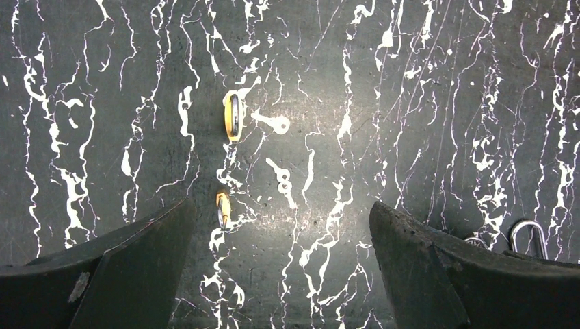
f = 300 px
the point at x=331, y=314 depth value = 37.1 cm.
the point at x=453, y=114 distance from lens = 35.8 cm.
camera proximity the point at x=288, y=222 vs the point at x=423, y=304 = The point at x=423, y=304.
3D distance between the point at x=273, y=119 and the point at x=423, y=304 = 26.0 cm.
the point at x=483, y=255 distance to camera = 7.7 cm.
